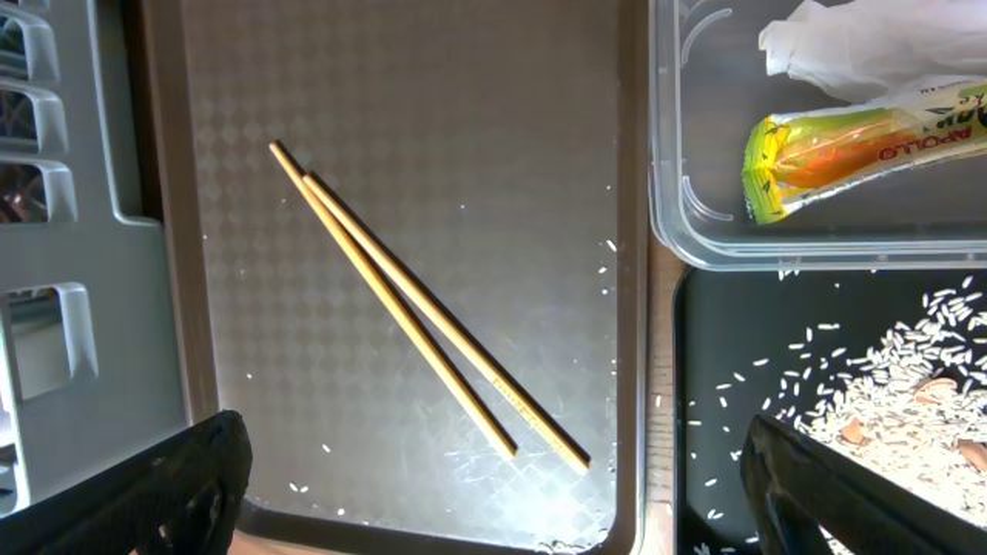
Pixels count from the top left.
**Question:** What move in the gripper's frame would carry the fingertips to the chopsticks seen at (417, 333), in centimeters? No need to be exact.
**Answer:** 4 centimeters to the left, 9 centimeters down, 19 centimeters forward.

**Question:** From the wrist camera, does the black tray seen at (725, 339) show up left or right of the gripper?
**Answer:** Right.

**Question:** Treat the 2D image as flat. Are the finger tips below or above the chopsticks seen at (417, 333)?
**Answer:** Below.

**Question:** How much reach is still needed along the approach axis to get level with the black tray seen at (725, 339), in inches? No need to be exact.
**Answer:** 6 inches.

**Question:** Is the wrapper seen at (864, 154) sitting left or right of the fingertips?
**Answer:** Right.

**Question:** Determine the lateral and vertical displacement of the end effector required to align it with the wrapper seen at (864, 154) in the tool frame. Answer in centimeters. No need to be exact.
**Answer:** 16 centimeters to the right, 3 centimeters up.

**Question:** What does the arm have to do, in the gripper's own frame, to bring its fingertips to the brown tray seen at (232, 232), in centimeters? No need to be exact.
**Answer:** 17 centimeters to the left, 4 centimeters down, 24 centimeters forward.

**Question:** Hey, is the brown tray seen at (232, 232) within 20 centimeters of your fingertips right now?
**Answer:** No.

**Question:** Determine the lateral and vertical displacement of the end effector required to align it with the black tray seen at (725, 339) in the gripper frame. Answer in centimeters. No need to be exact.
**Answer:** 12 centimeters to the right, 7 centimeters down.

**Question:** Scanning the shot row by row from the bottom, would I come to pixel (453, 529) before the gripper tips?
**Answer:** Yes.

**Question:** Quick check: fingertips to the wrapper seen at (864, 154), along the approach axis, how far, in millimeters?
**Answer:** 145 millimeters.

